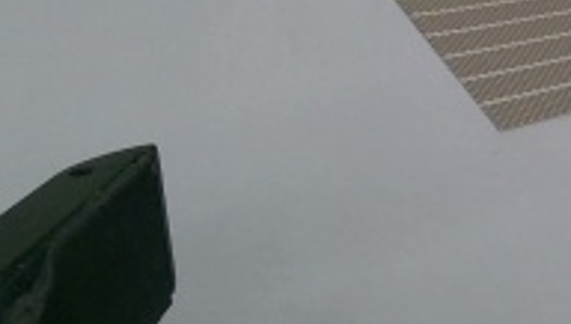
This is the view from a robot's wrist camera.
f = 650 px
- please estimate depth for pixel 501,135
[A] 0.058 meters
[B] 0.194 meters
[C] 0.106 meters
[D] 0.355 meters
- B
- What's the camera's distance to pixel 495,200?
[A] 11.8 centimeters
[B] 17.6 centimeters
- B
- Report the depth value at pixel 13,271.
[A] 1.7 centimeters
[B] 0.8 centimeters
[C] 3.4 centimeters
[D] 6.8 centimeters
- D
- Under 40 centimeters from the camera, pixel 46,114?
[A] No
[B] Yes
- B
